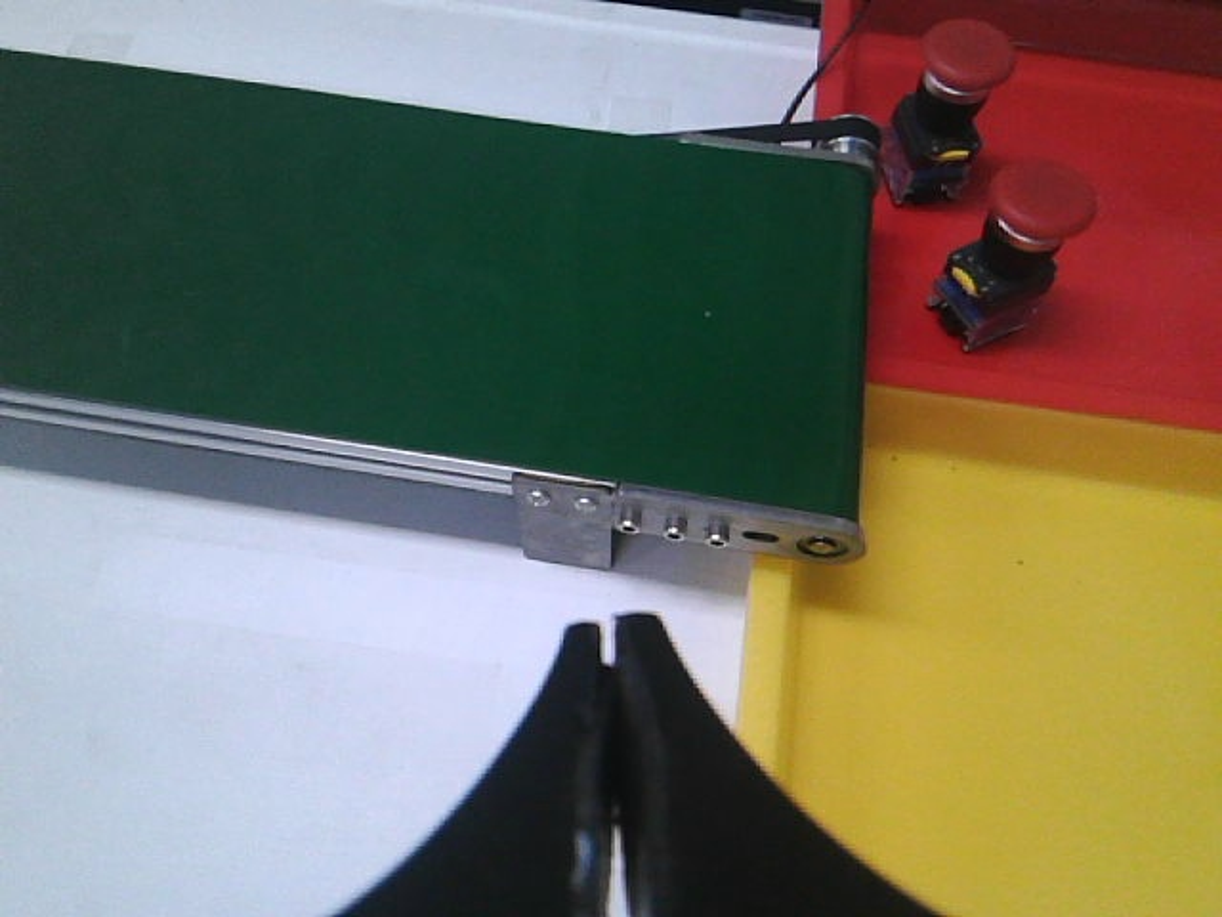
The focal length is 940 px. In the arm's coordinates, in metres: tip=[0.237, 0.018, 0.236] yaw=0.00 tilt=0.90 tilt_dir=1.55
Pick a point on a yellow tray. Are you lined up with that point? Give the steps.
Yellow tray: at (995, 688)
Going straight down, the gripper lands at: (614, 893)
Gap right in the picture ≈ 0.137 m
Gap up in the picture ≈ 0.064 m
Picture right, in the arm's axes = (cos(yaw), sin(yaw)) = (cos(0.00), sin(0.00)) = (1.000, 0.000)
Picture up, in the arm's axes = (-sin(yaw), cos(yaw)) = (0.000, 1.000)
Move = gap right × picture right + gap up × picture up = 0.137 × (1.000, 0.000) + 0.064 × (0.000, 1.000) = (0.137, 0.064) m
Target = tip + move = (0.237, 0.018) + (0.137, 0.064) = (0.374, 0.082) m
Distance to move = √(0.137² + 0.064²) = 0.151 m
Lined up (within 0.02 m)? 0.151 ≥ 0.02, so no
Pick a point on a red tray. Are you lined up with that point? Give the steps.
Red tray: at (1148, 325)
Going straight down, the gripper lands at: (614, 893)
Gap right in the picture ≈ 0.236 m
Gap up in the picture ≈ 0.221 m
Picture right, in the arm's axes = (cos(yaw), sin(yaw)) = (cos(0.00), sin(0.00)) = (1.000, 0.000)
Picture up, in the arm's axes = (-sin(yaw), cos(yaw)) = (0.000, 1.000)
Move = gap right × picture right + gap up × picture up = 0.236 × (1.000, 0.000) + 0.221 × (0.000, 1.000) = (0.236, 0.221) m
Target = tip + move = (0.237, 0.018) + (0.236, 0.221) = (0.473, 0.239) m
Distance to move = √(0.236² + 0.221²) = 0.323 m
Lined up (within 0.02 m)? 0.323 ≥ 0.02, so no
